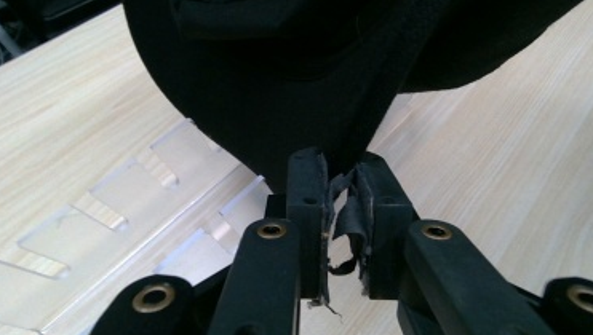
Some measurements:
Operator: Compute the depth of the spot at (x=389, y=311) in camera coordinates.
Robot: 7.9 inches.
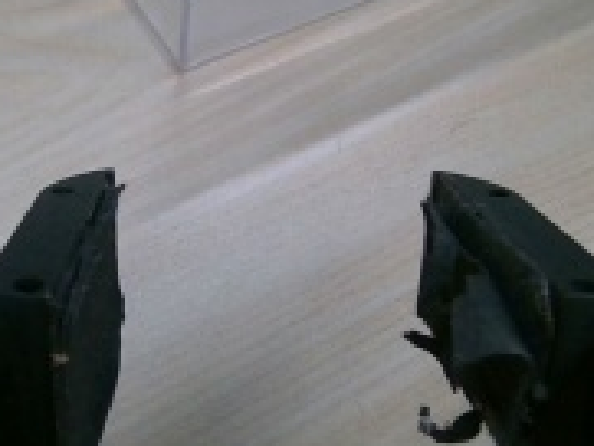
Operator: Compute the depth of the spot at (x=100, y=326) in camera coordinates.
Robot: 3.4 inches.
